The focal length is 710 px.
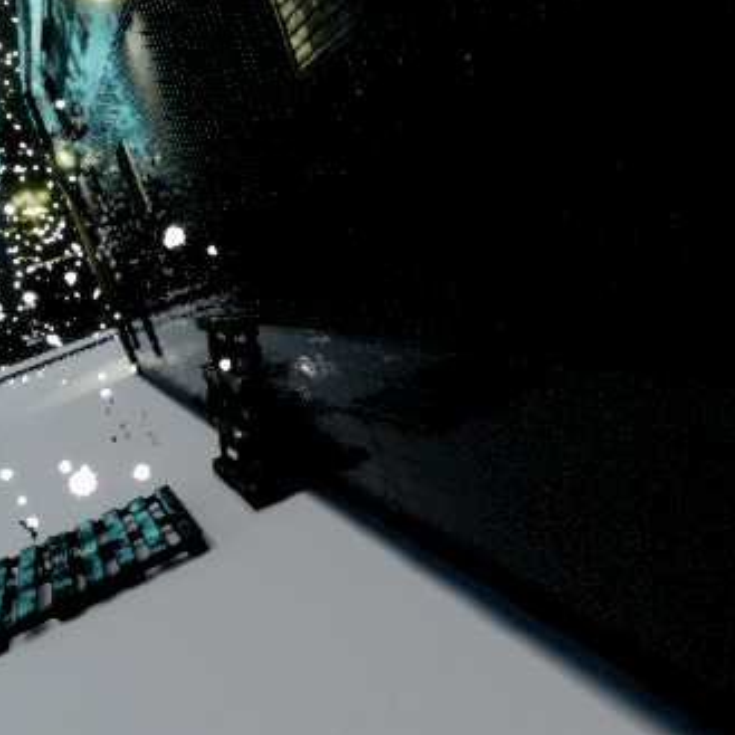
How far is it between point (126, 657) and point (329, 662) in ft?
5.92

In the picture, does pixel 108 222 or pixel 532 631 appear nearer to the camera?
pixel 532 631

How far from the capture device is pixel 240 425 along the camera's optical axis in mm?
8100

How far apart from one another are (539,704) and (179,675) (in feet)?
8.34

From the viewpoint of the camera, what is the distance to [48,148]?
59.8 ft

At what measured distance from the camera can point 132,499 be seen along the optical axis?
9108 millimetres

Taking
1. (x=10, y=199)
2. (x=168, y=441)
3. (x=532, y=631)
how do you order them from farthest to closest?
(x=10, y=199)
(x=168, y=441)
(x=532, y=631)

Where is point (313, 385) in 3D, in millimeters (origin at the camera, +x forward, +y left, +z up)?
(6399, 471, -143)

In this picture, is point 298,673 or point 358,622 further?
point 358,622

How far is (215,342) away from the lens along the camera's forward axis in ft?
28.9

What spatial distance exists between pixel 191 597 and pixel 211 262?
370 centimetres

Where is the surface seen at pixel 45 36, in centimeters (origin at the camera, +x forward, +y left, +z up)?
(1298, 589, 609)

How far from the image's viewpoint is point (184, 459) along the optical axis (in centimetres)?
1014

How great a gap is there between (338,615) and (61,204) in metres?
58.4

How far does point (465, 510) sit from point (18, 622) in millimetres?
4087

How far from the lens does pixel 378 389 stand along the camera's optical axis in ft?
16.7

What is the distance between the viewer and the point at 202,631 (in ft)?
17.8

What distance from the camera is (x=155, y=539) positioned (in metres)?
6.94

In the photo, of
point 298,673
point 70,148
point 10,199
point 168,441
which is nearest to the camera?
point 298,673

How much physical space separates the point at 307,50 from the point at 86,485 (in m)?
3.21

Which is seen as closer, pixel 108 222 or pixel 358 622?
pixel 358 622

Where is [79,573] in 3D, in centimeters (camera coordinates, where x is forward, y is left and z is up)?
(723, 283, -201)

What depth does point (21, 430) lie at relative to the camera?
1707 centimetres
